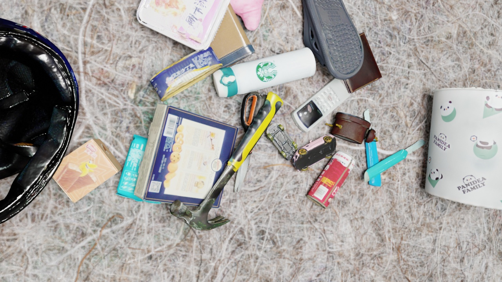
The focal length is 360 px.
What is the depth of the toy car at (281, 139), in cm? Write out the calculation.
Edge pixels: (269, 125), (293, 154)
Physical span parallel to the image plane ~ 8.6 cm
Span in the image = sqrt((293 - 269)**2 + (154 - 125)**2) = 38 px
Distance = focal length * physical span / span in the image = 360 * 8.6 / 38 = 81.5 cm
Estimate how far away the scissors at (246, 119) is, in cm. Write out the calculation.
Edge pixels: (259, 93), (233, 191)
Physical span parallel to the image plane ~ 22.7 cm
Span in the image = sqrt((259 - 233)**2 + (191 - 93)**2) = 101 px
Distance = focal length * physical span / span in the image = 360 * 22.7 / 101 = 80.9 cm
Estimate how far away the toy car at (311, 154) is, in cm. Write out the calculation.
Edge pixels: (292, 164), (336, 140)
Physical span parallel to the image plane ~ 11.4 cm
Span in the image = sqrt((336 - 292)**2 + (164 - 140)**2) = 50 px
Distance = focal length * physical span / span in the image = 360 * 11.4 / 50 = 82.1 cm
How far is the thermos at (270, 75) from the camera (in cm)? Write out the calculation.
Edge pixels: (214, 85), (315, 59)
Physical span parallel to the image plane ~ 22.7 cm
Span in the image = sqrt((315 - 214)**2 + (85 - 59)**2) = 104 px
Distance = focal length * physical span / span in the image = 360 * 22.7 / 104 = 78.6 cm
